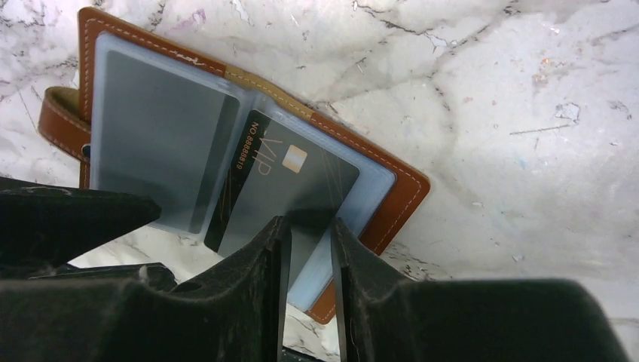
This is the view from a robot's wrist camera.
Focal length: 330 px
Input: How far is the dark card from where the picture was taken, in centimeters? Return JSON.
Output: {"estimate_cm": 14.5}
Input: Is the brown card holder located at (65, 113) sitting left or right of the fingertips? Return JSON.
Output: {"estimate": "left"}
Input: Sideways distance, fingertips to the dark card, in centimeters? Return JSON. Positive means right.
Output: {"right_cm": -0.9}
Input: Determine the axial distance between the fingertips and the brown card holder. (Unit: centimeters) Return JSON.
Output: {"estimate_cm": 3.8}
